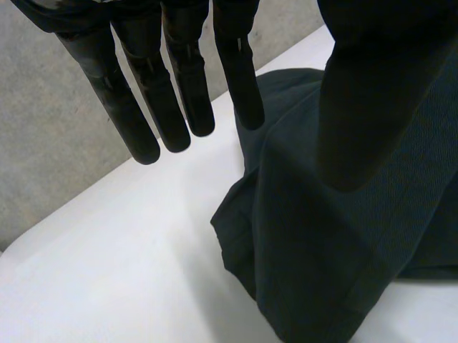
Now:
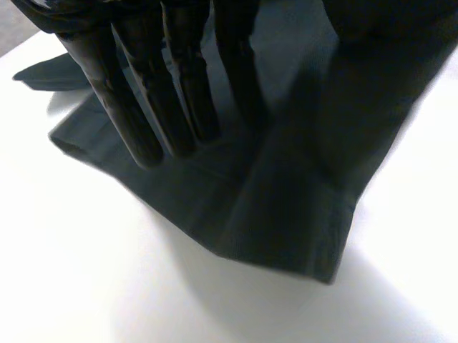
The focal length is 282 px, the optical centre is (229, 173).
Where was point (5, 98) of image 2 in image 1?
[111, 233]
